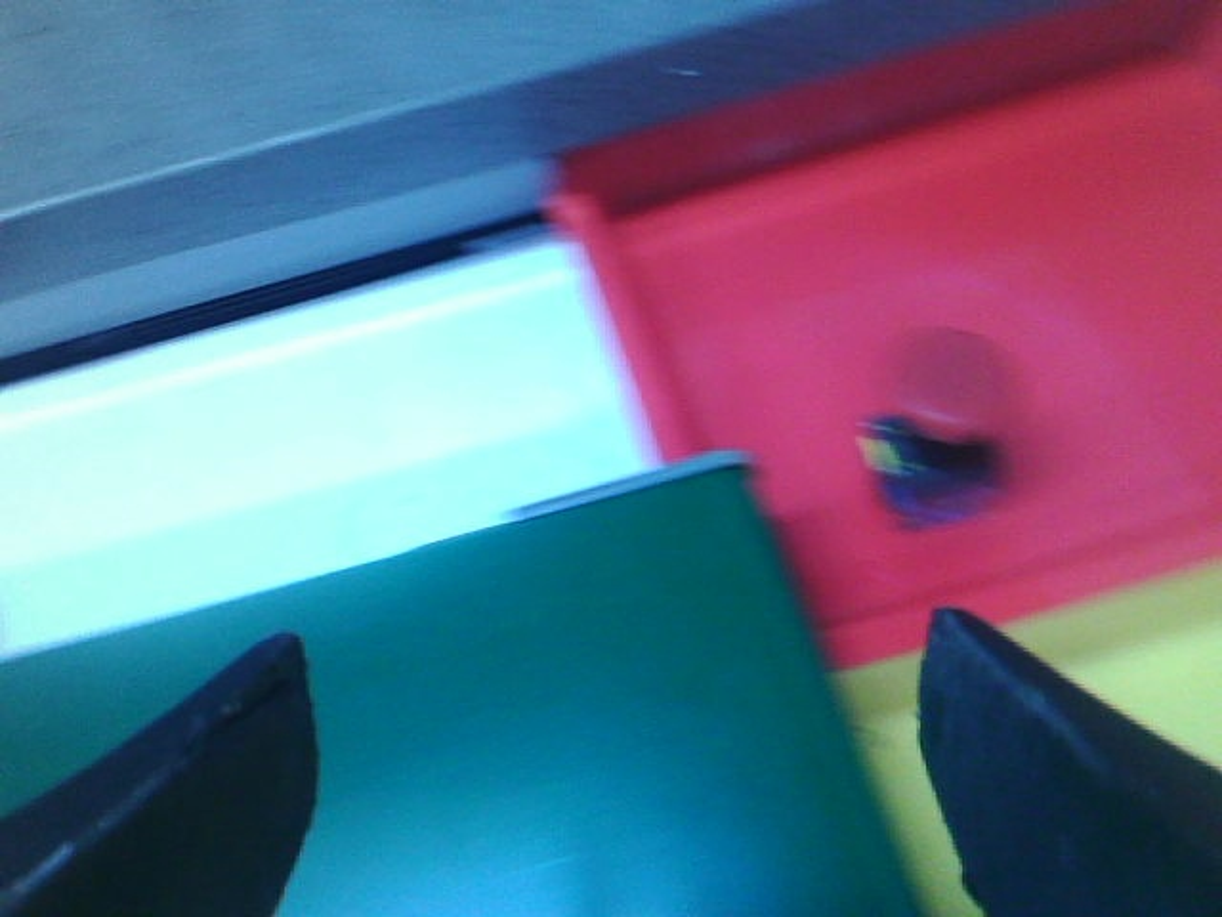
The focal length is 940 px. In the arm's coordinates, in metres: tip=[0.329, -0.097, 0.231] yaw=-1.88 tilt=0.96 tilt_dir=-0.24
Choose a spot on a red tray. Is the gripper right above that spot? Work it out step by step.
Red tray: at (1045, 220)
Going straight down, the gripper lands at: (685, 888)
Error right in the picture ≈ 0.165 m
Error up in the picture ≈ 0.262 m
Picture right, in the arm's axes = (cos(yaw), sin(yaw)) = (cos(-1.88), sin(-1.88)) = (-0.304, -0.953)
Picture up, in the arm's axes = (-sin(yaw), cos(yaw)) = (0.953, -0.304)
Move = error right * picture right + error up * picture up = 0.165 * (-0.304, -0.953) + 0.262 * (0.953, -0.304) = (0.200, -0.237) m
New position = tip + move = (0.329, -0.097) + (0.200, -0.237) = (0.529, -0.334) m
Length of the move = sqrt(0.200^2 + (-0.237)^2) = 0.310 m
Lined up (within 0.02 m)? 0.310 >= 0.02, so no
